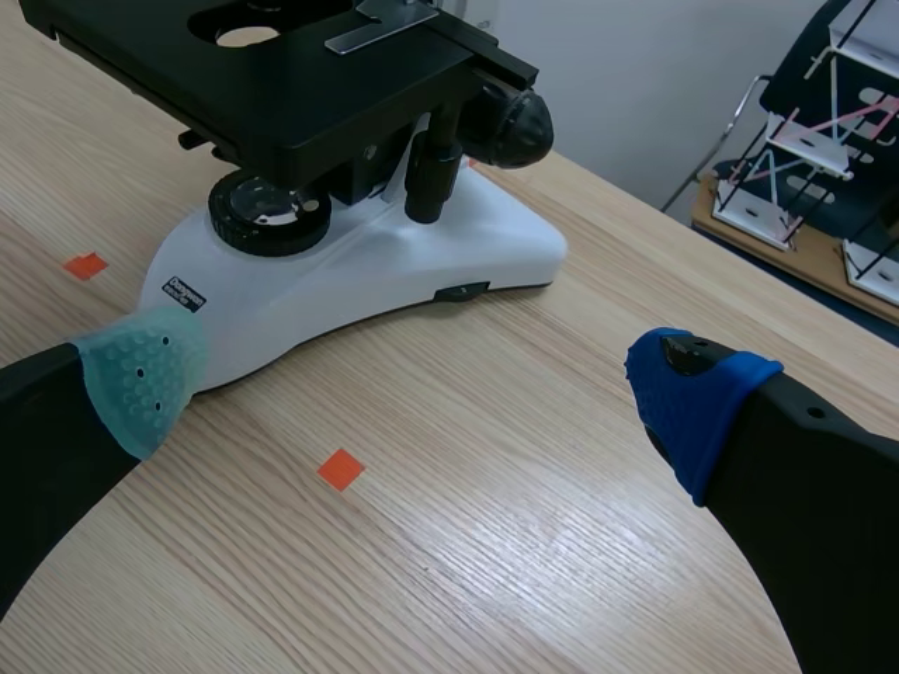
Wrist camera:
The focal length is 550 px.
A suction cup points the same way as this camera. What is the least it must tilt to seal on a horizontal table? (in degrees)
38
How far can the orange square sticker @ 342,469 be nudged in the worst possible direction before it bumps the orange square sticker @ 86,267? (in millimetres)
197
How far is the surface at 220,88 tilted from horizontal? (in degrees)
3
